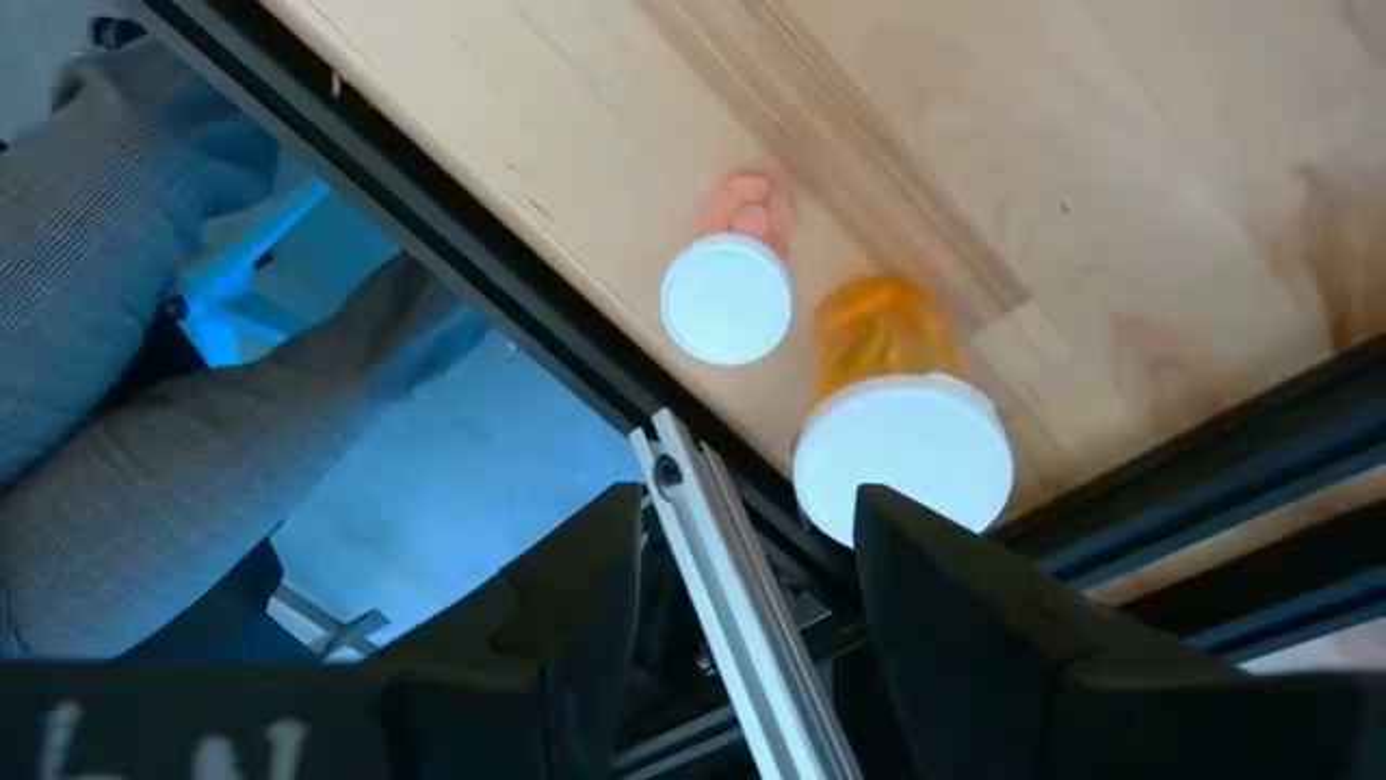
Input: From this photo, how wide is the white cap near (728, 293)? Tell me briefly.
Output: Somewhere near 26 mm.
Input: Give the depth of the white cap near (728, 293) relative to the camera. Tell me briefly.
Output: Its depth is about 137 mm.
